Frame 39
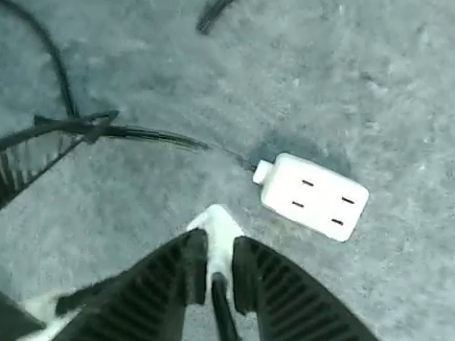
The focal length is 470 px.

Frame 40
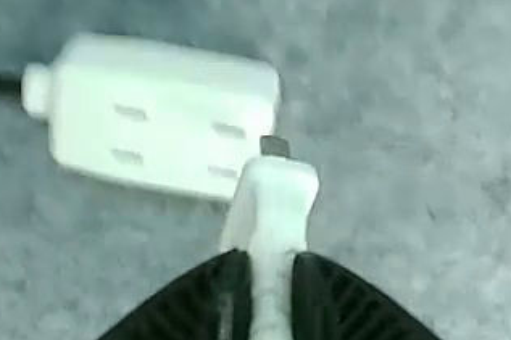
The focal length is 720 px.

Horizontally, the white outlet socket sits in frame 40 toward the left.
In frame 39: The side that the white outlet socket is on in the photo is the right.
